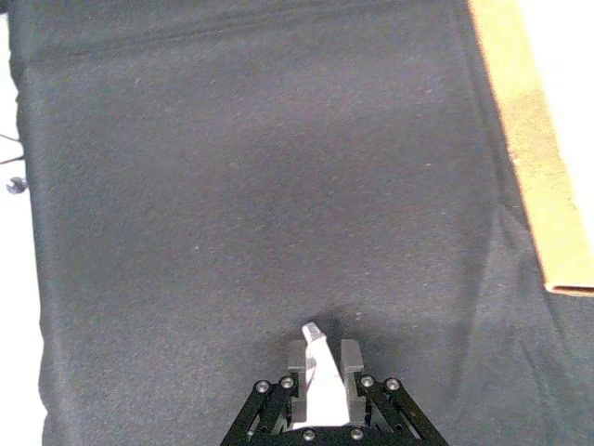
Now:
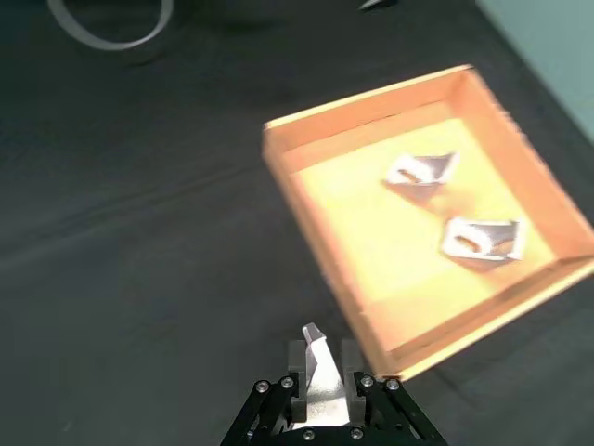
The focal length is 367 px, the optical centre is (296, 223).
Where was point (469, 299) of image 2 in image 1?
out of view
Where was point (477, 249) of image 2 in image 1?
out of view
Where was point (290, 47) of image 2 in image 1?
out of view
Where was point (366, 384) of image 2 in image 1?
on the gripper
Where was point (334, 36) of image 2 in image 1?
out of view
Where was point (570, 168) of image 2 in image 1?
out of view
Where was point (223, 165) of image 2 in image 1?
out of view
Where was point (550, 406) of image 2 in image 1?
out of view
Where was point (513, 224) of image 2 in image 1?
out of view
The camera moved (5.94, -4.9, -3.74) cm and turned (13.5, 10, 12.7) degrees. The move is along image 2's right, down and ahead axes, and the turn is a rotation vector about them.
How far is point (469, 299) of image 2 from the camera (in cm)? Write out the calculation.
Match in image 1: out of view, so can't triangulate
Depth ≈ 28.7 cm
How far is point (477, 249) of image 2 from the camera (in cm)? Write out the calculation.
Match in image 1: out of view, so can't triangulate
Depth ≈ 30.1 cm
